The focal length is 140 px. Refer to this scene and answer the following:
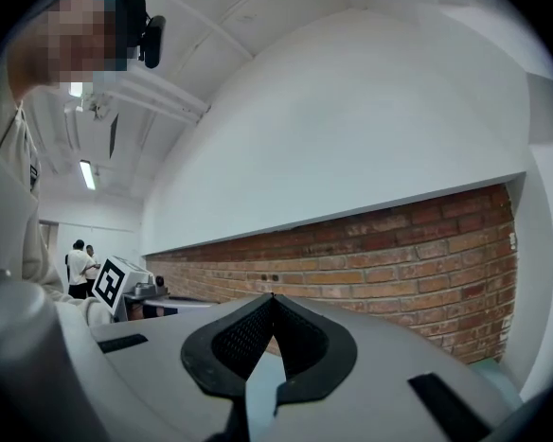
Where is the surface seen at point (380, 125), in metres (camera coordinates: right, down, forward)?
(0.337, -0.311, 0.358)

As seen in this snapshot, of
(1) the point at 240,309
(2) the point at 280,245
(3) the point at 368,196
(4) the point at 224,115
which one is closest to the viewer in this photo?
(1) the point at 240,309

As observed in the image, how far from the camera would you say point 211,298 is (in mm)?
963

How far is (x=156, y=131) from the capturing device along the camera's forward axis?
151.4 centimetres

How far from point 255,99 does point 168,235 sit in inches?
58.80

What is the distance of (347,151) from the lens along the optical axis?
41.6cm

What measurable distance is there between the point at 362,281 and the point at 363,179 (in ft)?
1.184

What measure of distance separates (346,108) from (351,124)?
0.286ft

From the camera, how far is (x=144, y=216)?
8.849ft

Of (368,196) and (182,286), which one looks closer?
(368,196)

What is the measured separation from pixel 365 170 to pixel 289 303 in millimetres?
440

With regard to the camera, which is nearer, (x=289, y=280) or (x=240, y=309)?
(x=240, y=309)

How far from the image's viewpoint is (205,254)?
41.86 inches

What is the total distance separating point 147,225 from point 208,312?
3405 millimetres

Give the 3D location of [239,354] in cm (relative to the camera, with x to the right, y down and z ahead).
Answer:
(-2.1, 7.8, 6.3)

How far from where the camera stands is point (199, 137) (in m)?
1.159

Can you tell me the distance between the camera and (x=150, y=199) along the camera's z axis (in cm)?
240.4

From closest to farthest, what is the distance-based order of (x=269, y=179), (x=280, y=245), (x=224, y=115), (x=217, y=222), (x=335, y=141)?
(x=335, y=141) → (x=269, y=179) → (x=280, y=245) → (x=217, y=222) → (x=224, y=115)

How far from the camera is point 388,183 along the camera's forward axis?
0.341 meters

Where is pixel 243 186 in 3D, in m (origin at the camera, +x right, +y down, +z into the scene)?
(-0.158, -0.166, 0.674)

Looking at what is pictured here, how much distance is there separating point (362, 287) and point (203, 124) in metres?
1.762

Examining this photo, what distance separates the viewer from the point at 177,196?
124.8 cm

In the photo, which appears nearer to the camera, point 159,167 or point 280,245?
point 280,245
